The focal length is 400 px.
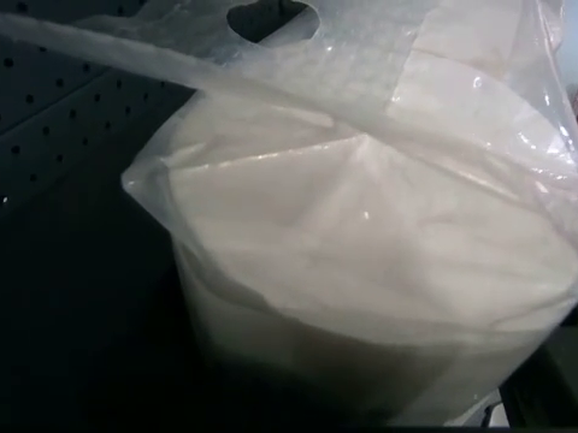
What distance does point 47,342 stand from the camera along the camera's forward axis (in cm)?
22.6

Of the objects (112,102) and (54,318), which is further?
(112,102)

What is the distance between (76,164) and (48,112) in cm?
4.5

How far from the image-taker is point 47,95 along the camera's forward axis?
11.48 inches

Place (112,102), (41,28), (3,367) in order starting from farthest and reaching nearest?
(112,102), (41,28), (3,367)

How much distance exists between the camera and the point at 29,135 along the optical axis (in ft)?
0.943

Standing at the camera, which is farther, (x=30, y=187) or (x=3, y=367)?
(x=30, y=187)

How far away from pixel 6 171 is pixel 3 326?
108 mm

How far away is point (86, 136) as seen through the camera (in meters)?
0.327

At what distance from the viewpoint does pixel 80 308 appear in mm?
240

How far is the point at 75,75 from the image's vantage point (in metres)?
0.307

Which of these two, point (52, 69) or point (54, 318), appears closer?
point (54, 318)

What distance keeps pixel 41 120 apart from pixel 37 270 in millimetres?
108

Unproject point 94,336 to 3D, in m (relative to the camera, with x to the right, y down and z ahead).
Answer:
(-0.108, 0.067, 0.227)

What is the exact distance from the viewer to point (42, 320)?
23.5 centimetres

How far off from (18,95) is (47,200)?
0.073 meters

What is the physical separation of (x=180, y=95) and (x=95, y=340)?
0.848ft

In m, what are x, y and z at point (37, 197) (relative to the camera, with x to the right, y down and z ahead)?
(-0.182, -0.013, 0.302)

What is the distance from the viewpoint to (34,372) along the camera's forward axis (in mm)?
214

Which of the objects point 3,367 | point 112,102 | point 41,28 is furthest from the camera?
point 112,102

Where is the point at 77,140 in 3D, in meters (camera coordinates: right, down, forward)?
(-0.164, -0.059, 0.322)

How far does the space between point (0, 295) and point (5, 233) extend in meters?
0.051

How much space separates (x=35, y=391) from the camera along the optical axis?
0.207 meters
